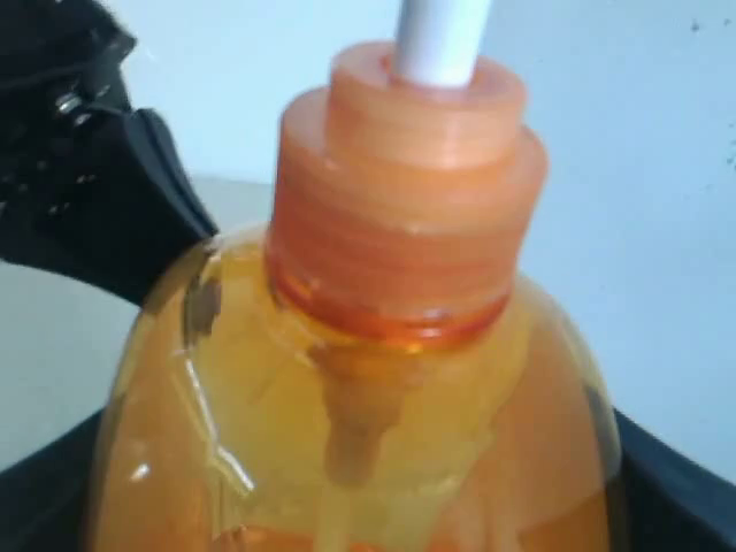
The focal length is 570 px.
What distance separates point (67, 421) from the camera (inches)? Somewhere near 17 inches.
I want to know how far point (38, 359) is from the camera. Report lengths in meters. Roughly 0.47 meters from the viewpoint.
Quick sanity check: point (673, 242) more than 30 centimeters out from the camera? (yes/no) yes
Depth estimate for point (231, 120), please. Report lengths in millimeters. The depth is 709 millimeters.
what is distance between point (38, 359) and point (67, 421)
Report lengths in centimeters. Roughly 7 centimeters.
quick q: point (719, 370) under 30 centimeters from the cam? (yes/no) no
